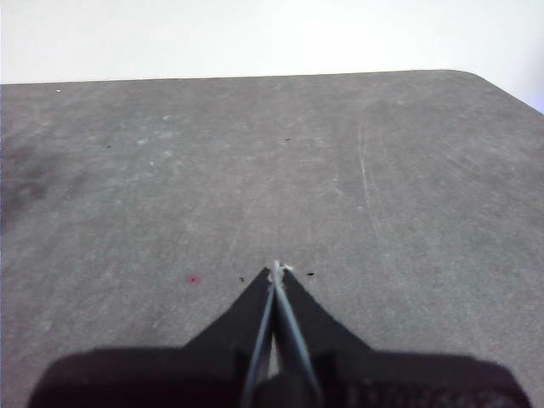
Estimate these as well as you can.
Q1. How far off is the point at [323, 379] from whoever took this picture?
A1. 66 mm

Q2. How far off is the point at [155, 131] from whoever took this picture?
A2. 524 mm

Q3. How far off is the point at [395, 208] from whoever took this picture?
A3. 370 mm

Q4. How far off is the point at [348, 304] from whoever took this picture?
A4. 274 mm

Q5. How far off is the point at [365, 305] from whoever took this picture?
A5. 273 mm

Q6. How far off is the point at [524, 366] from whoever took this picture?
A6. 233 mm

